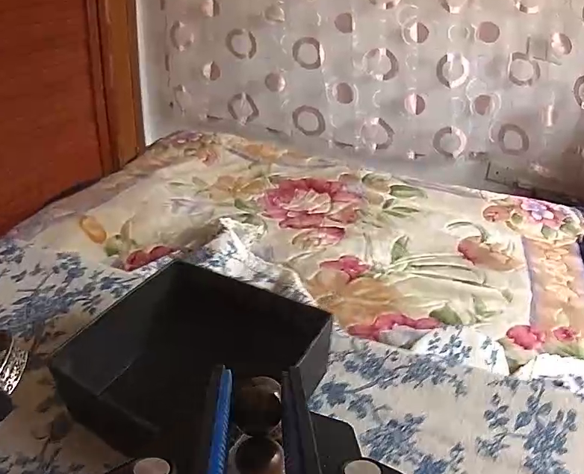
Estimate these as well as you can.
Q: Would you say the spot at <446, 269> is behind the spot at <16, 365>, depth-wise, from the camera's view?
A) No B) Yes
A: B
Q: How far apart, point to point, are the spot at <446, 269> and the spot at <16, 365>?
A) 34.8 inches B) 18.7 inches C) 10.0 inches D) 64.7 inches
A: A
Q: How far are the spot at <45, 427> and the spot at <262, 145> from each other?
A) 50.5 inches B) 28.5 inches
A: A
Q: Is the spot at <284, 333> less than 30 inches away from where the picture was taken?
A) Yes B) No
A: A
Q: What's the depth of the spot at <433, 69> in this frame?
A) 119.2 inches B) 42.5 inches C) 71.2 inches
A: C
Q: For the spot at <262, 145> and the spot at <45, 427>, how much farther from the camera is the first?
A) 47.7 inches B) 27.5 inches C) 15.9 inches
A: A
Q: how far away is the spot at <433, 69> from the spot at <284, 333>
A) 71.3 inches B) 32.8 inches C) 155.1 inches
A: A
